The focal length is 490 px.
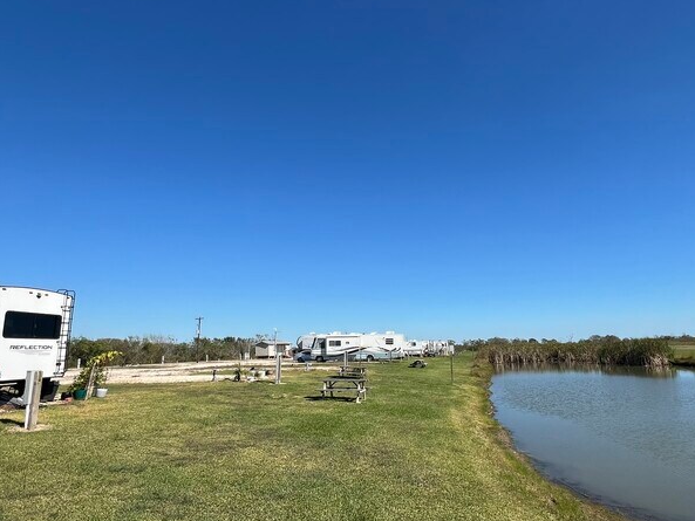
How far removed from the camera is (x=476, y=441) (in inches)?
433

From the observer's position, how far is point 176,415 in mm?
11806

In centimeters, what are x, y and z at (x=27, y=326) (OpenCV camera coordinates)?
(-830, 174, 1310)

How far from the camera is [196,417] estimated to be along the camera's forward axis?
1155cm

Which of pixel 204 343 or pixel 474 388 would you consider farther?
pixel 204 343

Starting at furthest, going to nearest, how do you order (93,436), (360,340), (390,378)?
1. (360,340)
2. (390,378)
3. (93,436)

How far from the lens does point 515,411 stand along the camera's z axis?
64.5 feet

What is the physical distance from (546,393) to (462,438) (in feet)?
55.2

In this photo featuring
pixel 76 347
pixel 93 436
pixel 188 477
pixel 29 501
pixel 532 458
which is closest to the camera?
pixel 29 501

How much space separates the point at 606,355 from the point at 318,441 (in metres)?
48.0

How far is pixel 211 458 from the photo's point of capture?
781 cm

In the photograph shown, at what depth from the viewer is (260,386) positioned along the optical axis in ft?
60.9

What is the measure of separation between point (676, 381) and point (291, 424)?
3074 cm

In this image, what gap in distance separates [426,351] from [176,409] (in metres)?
49.1

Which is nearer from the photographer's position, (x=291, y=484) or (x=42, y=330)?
(x=291, y=484)

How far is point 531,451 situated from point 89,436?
10.4m

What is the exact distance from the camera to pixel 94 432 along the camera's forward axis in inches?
379

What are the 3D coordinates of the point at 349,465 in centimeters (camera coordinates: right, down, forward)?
(4, 317, 758)

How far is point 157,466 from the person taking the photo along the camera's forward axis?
287 inches

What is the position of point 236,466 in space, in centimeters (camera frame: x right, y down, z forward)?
(-163, 306, 733)

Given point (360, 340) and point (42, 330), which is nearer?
point (42, 330)

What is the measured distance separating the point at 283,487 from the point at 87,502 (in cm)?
224

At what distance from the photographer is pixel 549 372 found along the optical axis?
132ft
